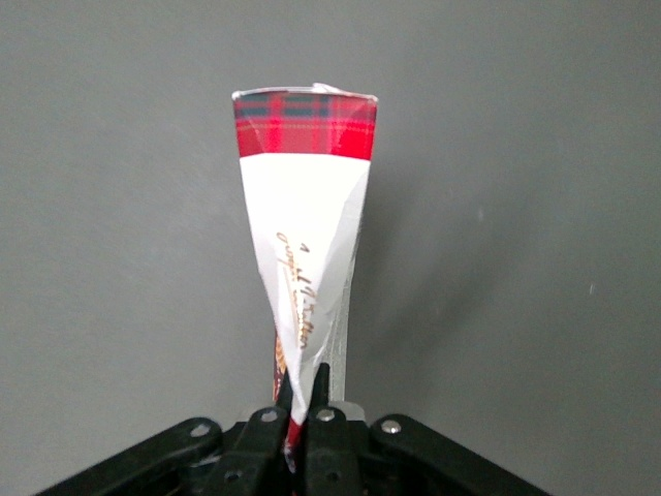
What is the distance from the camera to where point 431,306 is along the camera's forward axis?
1.024ft

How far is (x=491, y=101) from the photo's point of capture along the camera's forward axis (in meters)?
0.301

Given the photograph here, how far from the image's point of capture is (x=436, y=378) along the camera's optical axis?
1.043 ft

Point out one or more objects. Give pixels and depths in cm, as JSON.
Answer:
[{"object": "box", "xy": [305, 208], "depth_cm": 12.4}]

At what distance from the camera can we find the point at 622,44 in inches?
12.02

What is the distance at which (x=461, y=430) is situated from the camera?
32.4cm

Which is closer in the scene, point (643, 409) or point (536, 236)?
point (536, 236)

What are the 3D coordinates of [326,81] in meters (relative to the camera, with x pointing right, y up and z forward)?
(-0.005, 0.125, 0.289)

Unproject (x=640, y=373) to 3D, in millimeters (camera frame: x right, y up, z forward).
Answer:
(258, -101, 335)

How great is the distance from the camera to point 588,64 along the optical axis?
0.305 m

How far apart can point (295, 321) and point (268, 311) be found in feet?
0.597

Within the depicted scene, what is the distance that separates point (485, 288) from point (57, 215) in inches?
12.68

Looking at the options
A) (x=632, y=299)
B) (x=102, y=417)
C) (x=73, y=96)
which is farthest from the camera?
(x=632, y=299)

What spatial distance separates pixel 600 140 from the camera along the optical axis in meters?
0.312

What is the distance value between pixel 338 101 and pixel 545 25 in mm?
268

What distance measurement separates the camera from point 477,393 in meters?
0.323

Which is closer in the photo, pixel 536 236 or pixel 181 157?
pixel 181 157

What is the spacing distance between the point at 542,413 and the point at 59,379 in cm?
37.8
